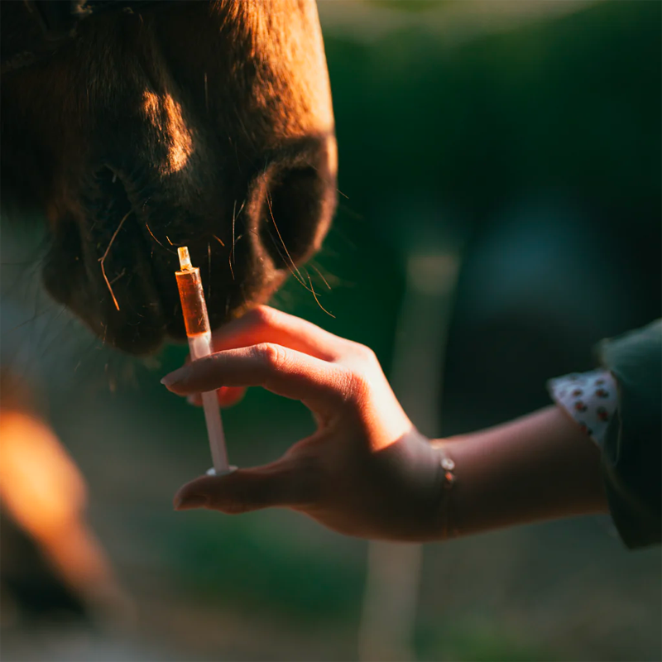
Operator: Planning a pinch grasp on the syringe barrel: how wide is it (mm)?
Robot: 10
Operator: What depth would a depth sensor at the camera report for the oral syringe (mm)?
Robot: 413
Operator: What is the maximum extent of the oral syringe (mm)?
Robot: 104
